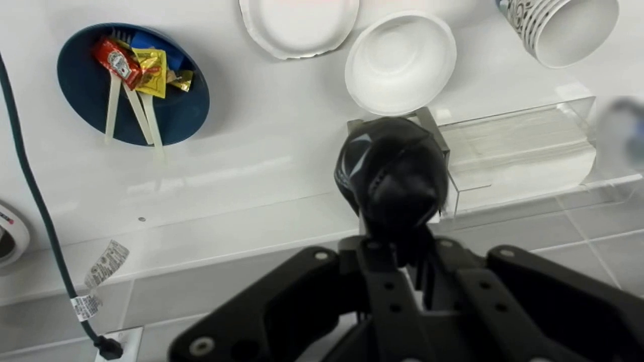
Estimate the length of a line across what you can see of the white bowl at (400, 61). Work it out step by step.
Actual size ≈ 15.6 cm
Edge pixels: (347, 90), (454, 37)
Size in the image = √((454 - 347)² + (90 - 37)²) = 119 px
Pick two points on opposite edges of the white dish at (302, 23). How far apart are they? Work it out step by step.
Actual size ≈ 13.7 cm
Edge pixels: (246, 30), (351, 30)
Size in the image = 351 - 246 = 105 px
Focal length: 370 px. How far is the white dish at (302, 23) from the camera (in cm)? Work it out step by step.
Distance = focal length · actual size / size in the image = 370 · 13.7 / 105 = 48.3 cm
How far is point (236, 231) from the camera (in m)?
0.726
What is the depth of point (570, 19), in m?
0.423
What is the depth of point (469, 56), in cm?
56.2
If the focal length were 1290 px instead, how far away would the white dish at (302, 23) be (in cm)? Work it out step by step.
Distance = focal length · actual size / size in the image = 1290 · 13.7 / 105 = 168.3 cm
